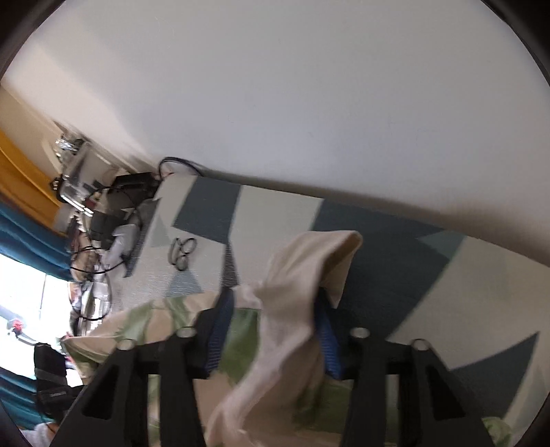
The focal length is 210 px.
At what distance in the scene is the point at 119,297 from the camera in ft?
0.90

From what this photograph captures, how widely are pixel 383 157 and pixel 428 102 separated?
0.157ft

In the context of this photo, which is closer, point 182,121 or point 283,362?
point 283,362

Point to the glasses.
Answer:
[182,253]

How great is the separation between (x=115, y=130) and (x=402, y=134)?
15.31 inches

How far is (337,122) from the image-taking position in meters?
0.10

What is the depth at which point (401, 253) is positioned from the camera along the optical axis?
0.11 metres

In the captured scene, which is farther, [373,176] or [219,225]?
[219,225]

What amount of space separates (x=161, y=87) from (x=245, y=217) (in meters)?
0.14

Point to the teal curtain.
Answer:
[24,237]

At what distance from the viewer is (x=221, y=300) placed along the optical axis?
0.308 ft

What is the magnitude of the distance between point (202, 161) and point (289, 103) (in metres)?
0.17

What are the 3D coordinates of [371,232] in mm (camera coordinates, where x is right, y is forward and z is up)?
(65, 129, 3)

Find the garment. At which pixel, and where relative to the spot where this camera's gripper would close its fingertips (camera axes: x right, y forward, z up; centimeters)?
(303, 282), offset (1.5, -2.1, 1.2)

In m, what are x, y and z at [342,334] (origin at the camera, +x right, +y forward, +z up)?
(0.027, 0.072, -0.038)

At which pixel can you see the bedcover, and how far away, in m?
[395, 248], 0.116 m

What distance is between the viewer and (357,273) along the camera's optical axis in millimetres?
123

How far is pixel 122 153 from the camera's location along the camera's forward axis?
1.231 ft

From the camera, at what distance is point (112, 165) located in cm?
46.1

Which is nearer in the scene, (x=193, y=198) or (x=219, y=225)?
(x=219, y=225)

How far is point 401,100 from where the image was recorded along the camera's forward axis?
0.06 meters
